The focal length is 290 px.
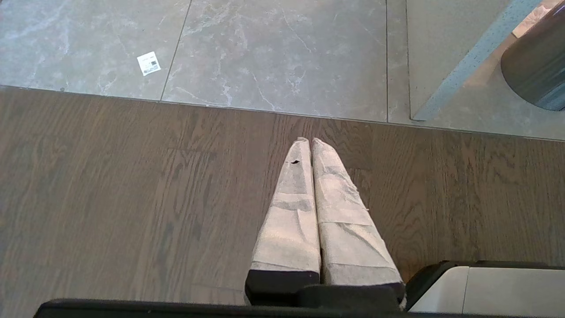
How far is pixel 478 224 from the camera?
2.226 feet

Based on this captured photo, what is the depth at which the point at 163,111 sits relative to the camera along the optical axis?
0.787m

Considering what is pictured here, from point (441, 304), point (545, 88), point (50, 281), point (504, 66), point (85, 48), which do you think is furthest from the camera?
point (85, 48)

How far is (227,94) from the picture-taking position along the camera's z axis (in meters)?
0.805

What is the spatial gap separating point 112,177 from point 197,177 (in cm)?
21.7

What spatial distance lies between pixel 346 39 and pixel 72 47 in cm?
83.4

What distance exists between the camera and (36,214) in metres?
0.697

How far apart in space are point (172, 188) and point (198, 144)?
0.428 ft

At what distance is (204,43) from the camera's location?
2.844 ft

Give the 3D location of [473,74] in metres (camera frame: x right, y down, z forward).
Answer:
(0.547, -0.252, 0.808)

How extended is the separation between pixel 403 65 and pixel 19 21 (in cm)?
119.4

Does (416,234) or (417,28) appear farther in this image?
(417,28)

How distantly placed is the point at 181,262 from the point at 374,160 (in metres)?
0.531

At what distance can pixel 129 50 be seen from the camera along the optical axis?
2.821 ft

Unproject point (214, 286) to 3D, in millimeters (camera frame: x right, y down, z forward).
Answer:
(-152, 276, 639)

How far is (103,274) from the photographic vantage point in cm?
64.9

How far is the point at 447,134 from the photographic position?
755 millimetres

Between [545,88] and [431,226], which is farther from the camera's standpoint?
[545,88]

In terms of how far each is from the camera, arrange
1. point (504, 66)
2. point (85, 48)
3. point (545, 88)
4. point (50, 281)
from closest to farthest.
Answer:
point (50, 281) < point (545, 88) < point (504, 66) < point (85, 48)

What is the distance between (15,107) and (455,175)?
1.199 m

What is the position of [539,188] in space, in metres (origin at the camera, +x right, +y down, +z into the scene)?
(0.641, 0.063, 0.705)

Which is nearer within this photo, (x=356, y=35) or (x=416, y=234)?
(x=416, y=234)

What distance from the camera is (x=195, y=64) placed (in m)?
0.840
